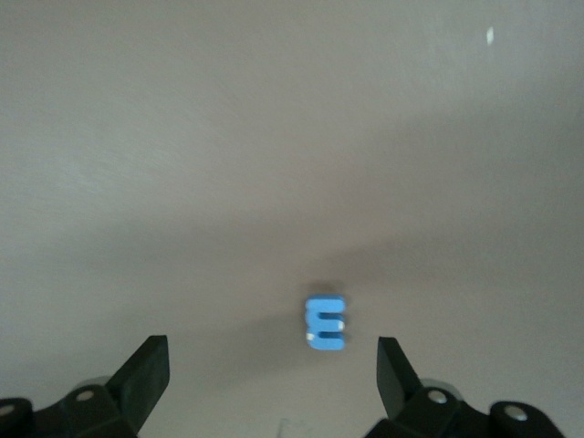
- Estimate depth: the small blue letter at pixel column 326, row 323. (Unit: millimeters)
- About 231 mm.
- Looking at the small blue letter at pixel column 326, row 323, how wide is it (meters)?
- About 0.025 m.
